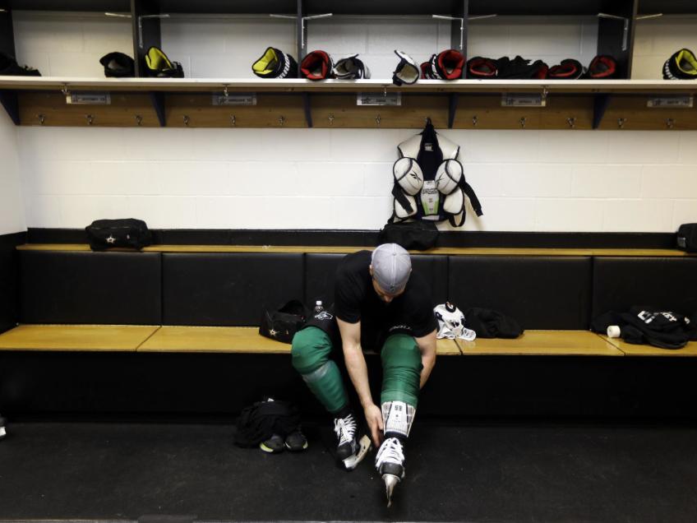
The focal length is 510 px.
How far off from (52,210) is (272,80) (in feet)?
5.37

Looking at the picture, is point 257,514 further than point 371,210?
No

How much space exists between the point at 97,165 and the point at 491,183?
241 cm

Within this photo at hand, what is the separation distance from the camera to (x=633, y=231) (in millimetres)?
3144

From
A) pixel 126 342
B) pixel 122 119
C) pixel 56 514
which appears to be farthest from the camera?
pixel 122 119

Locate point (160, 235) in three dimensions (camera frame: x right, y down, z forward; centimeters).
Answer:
(-116, -16, 318)

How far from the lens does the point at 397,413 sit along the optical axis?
202cm

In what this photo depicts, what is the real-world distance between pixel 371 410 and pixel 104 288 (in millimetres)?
1789

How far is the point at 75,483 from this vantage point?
212 cm

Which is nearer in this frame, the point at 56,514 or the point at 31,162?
the point at 56,514

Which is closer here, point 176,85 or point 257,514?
point 257,514

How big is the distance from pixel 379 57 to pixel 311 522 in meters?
2.47

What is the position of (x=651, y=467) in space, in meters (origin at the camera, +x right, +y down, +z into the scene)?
(1.34, 0.91, 2.26)

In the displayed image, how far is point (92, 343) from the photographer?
8.56 ft

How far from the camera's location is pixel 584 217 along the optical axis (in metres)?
3.15

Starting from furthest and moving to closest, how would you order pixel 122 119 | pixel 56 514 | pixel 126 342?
pixel 122 119 → pixel 126 342 → pixel 56 514

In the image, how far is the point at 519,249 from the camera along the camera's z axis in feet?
10.2

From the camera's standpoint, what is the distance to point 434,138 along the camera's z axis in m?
3.03

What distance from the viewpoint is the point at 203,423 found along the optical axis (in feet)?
8.70

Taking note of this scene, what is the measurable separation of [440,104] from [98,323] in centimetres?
236

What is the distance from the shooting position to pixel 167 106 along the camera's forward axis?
3073 millimetres

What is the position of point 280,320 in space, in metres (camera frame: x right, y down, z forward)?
(-0.35, 0.30, 2.65)

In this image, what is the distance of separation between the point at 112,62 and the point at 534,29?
7.85ft
